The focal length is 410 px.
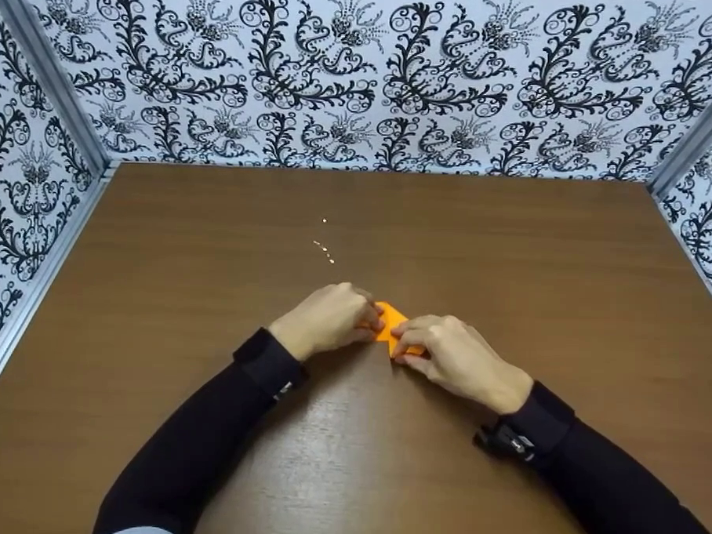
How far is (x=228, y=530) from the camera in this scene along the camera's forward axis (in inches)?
18.32

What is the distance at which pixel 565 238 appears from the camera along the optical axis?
0.840 m

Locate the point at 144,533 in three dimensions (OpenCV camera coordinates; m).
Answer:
(-0.199, 0.251, 0.374)

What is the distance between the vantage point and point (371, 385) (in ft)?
1.903

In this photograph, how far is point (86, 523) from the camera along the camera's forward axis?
0.399 meters

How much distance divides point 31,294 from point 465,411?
759 millimetres

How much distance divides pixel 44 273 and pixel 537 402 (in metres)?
0.840

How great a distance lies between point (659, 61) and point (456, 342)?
606 mm

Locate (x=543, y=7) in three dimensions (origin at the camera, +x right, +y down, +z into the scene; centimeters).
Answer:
(28.3, -39.4, 64.3)

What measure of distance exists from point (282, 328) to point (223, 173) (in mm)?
526

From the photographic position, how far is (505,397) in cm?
48.9

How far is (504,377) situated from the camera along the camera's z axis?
49.9cm

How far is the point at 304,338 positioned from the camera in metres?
0.499

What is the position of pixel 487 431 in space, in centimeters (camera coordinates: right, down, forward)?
(16.5, 20.7, 53.5)

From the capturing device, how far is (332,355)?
0.608 metres

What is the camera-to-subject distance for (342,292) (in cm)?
54.6
